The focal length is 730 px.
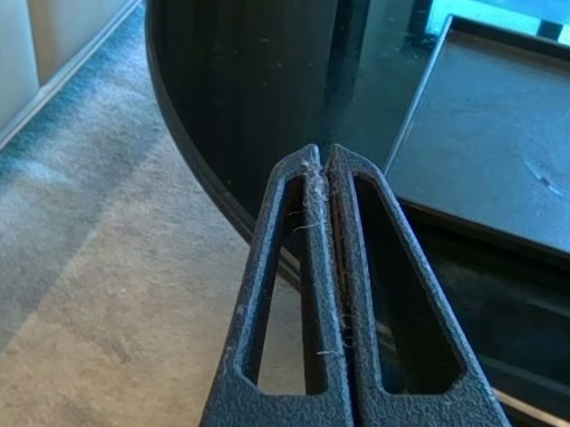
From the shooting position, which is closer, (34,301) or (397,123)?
(397,123)

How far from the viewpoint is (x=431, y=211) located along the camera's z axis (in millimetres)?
495

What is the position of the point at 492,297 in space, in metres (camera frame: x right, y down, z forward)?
(0.131, 0.054, 0.471)

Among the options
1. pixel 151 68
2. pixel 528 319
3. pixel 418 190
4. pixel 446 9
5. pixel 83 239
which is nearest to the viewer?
pixel 528 319

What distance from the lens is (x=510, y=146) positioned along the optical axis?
1.860 ft

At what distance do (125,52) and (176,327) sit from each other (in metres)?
0.615

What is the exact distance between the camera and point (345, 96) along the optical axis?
0.597m

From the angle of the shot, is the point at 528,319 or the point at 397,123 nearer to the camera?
the point at 528,319

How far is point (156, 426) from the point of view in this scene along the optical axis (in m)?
0.864

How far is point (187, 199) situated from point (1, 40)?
1.160 ft

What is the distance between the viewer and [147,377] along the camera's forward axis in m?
0.908

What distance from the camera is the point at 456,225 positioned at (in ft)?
1.621

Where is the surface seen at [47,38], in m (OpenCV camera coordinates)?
(-0.337, -0.247, 1.024)

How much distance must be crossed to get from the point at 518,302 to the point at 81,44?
860mm

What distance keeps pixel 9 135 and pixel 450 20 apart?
0.646m

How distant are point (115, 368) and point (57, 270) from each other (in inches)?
7.24

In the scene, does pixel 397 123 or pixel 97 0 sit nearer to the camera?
pixel 397 123

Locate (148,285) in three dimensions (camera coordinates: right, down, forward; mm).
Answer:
(-189, 101, 1004)

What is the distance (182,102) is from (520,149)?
10.36 inches

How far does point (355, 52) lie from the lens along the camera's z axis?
64.0cm

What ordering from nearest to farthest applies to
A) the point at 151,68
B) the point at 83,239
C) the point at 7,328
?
the point at 151,68
the point at 7,328
the point at 83,239

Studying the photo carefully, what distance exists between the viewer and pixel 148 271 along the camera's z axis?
102.2 centimetres

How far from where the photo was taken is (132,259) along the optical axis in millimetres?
1036
